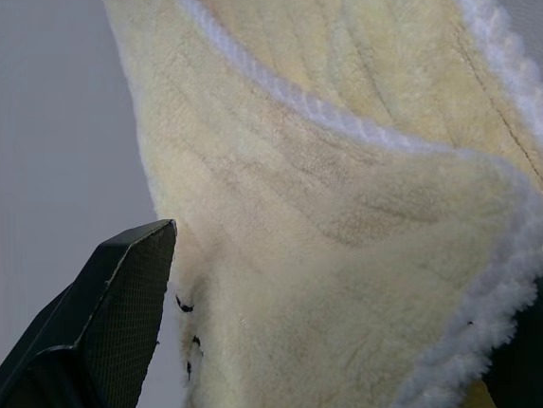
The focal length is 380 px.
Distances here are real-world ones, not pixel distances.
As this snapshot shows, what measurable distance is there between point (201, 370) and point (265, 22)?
0.10m

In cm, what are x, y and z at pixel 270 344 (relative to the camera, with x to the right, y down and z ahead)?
(0.0, 3.2, 8.5)

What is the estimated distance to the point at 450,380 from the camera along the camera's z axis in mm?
61

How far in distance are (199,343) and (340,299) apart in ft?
0.16

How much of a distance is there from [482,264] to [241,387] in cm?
5.9

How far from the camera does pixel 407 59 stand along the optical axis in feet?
0.28

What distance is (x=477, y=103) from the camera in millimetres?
78

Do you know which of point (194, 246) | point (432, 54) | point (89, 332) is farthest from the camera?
point (194, 246)

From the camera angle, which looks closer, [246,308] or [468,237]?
[468,237]

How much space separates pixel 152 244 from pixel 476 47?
0.08m

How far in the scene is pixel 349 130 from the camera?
0.282 feet

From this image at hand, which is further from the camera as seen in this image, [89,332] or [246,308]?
[246,308]

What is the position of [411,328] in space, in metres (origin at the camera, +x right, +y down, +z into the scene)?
(0.024, 0.021, 0.063)

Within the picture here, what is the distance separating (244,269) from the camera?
0.10m

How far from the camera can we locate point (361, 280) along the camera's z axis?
0.07 meters

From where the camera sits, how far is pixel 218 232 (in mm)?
111

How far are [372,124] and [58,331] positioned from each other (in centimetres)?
7.3

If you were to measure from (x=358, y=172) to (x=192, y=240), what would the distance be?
60mm

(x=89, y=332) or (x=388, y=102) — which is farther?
(x=388, y=102)

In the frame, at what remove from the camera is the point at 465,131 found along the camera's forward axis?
0.08 meters

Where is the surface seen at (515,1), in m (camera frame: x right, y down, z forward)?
(0.054, -0.045, 0.081)

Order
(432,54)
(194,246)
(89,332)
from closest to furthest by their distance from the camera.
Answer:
(89,332) < (432,54) < (194,246)

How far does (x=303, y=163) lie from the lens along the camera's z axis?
0.09 metres
